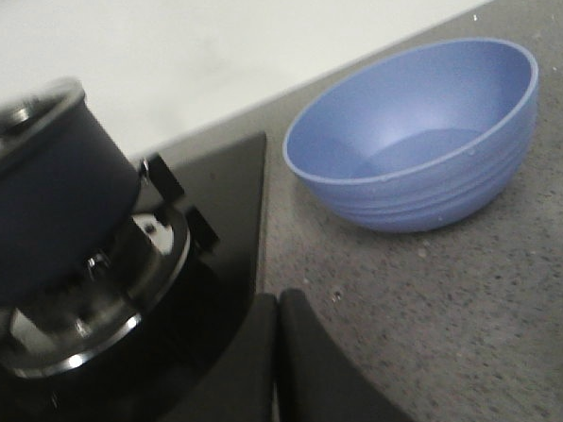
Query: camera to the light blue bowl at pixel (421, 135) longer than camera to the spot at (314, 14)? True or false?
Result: False
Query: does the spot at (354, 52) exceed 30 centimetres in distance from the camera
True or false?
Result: True
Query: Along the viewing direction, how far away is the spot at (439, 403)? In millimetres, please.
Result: The depth of the spot at (439, 403) is 206 millimetres.
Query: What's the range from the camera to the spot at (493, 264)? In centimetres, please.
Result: The spot at (493, 264) appears at a camera distance of 24.7 centimetres.
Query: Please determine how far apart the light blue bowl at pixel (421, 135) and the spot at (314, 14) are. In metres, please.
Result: Taking depth into account, the light blue bowl at pixel (421, 135) and the spot at (314, 14) are 0.283 metres apart.
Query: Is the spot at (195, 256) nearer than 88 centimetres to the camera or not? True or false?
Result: True
